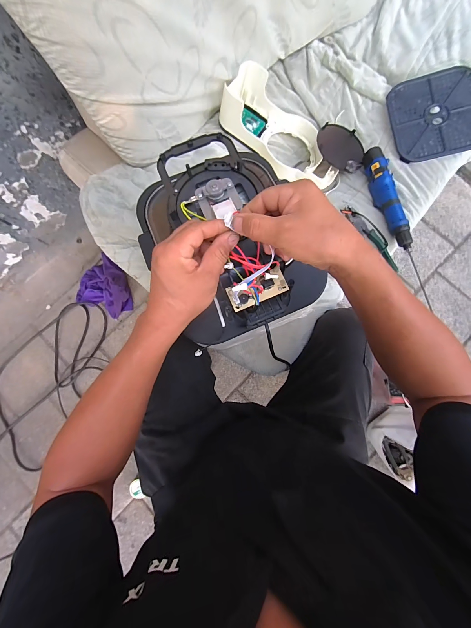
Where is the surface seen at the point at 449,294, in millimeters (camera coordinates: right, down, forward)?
(817, -75, 968)

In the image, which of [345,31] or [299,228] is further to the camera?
[345,31]

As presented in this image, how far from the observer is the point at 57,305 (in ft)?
3.441

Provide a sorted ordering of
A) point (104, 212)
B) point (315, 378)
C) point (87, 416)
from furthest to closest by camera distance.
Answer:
1. point (104, 212)
2. point (315, 378)
3. point (87, 416)

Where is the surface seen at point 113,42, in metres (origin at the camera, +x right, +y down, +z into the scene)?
(-0.205, -0.458, 0.432)

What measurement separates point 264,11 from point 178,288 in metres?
0.734

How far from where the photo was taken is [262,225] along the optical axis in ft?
0.893

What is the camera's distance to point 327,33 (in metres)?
0.684

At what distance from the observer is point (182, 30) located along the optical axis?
0.491 meters

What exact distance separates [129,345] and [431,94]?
0.916 metres

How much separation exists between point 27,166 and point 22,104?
0.156 meters

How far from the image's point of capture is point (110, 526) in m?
0.286

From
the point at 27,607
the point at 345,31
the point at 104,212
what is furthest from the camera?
the point at 345,31

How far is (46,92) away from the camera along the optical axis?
64.7 centimetres

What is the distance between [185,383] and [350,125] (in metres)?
0.784

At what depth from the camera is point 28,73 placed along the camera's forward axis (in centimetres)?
60.1

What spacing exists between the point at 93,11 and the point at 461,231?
1.265 m

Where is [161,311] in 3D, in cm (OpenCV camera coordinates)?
(-8.3, -0.3, 29.5)

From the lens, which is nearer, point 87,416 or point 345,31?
point 87,416

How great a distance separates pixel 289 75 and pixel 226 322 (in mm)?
738

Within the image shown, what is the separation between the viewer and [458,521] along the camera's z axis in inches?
8.21

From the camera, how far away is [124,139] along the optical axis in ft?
1.821

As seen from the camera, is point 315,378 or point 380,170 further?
point 380,170
